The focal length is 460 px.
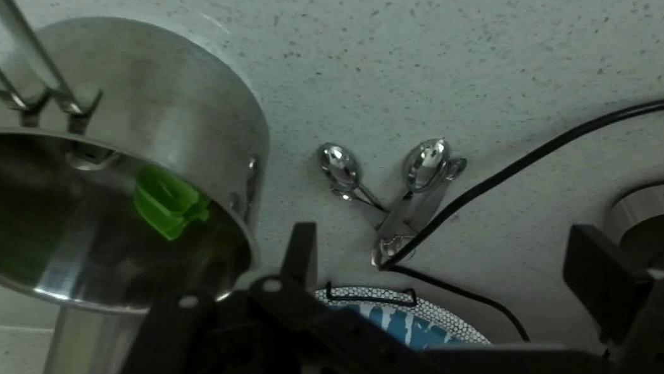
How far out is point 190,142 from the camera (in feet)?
0.745

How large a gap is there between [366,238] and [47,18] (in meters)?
0.286

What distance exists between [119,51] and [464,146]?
22.8 centimetres

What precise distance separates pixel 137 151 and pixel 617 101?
0.953ft

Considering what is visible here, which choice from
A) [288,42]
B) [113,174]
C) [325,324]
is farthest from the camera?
[113,174]

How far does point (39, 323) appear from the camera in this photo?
58.7cm

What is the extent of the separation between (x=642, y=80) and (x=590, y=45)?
1.96 inches

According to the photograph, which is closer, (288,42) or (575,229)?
(575,229)

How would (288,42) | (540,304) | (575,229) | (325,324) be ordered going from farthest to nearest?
(540,304) > (288,42) > (575,229) > (325,324)

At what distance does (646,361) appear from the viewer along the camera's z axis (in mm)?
79

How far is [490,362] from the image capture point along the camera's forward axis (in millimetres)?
89

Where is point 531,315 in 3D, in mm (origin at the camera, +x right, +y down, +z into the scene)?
(237, 152, 541)

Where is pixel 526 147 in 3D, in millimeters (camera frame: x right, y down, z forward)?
(143, -29, 333)

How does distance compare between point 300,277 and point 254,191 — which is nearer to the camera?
point 300,277

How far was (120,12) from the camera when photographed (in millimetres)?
261

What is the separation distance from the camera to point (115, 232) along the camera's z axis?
13.54 inches

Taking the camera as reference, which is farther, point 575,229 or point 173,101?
point 173,101

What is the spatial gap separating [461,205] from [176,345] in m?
0.296

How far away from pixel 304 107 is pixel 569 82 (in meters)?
0.170

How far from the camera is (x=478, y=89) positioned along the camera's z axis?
11.57 inches

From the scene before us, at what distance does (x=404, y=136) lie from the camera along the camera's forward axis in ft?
1.072

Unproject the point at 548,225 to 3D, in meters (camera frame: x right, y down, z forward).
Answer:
(0.193, 0.034, 0.405)

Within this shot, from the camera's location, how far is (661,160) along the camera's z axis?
34.1 cm
